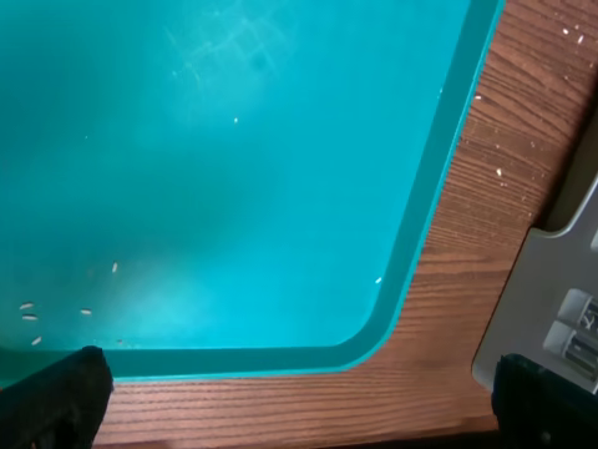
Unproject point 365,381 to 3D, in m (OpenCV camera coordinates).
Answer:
(0.060, 0.141, 0.363)

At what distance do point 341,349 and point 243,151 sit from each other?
182 mm

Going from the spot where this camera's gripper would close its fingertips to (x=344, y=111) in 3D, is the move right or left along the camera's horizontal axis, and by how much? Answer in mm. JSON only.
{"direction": "right", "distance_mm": 30}

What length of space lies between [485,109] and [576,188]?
0.124 metres

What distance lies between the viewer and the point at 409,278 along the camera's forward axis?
0.317m

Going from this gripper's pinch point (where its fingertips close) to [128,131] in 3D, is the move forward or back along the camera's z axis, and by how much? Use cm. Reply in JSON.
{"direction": "forward", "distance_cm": 12.7}

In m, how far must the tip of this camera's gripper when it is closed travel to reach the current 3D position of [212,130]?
0.176

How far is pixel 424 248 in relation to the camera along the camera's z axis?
13.25 inches

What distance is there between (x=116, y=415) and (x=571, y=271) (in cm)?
37.9

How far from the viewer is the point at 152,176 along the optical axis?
0.235m

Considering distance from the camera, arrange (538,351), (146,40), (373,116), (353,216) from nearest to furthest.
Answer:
(146,40)
(373,116)
(353,216)
(538,351)

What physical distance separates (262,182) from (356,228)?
8.3 centimetres

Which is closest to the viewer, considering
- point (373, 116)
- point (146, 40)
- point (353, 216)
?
point (146, 40)

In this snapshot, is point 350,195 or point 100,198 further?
point 350,195

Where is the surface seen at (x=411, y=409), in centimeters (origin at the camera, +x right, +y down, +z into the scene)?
(11.3, 18.5, 40.1)

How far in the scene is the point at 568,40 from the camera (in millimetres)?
319

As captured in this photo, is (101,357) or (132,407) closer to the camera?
(101,357)

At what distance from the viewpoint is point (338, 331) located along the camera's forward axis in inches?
12.90

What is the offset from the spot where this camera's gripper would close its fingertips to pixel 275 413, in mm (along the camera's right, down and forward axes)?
(-19, 122, 239)

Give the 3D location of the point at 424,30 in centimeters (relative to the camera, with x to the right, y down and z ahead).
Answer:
(8.3, -12.9, 26.7)

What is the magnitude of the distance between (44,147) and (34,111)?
1.8 cm

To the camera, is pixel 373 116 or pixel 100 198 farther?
pixel 373 116

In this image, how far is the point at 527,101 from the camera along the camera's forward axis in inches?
12.74

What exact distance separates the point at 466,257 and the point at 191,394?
25.6 centimetres

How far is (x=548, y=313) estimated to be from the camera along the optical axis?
35.7 cm

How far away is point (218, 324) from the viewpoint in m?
0.284

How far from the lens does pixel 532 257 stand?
0.374 m
